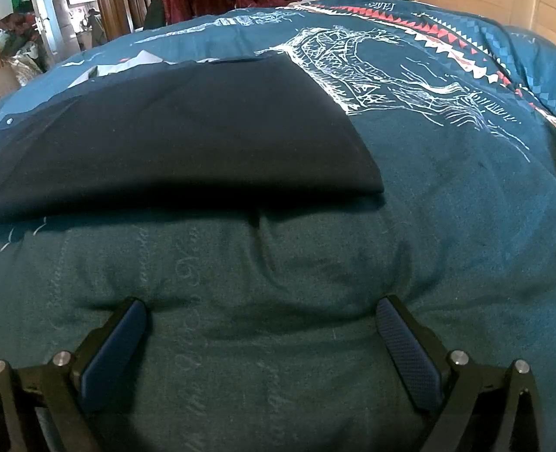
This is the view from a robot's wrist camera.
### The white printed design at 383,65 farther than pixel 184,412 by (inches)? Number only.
6.5

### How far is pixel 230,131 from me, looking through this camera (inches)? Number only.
5.8

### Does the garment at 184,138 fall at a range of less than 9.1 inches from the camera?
Yep

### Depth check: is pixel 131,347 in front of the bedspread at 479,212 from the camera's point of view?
Yep

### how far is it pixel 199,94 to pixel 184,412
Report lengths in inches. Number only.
8.3

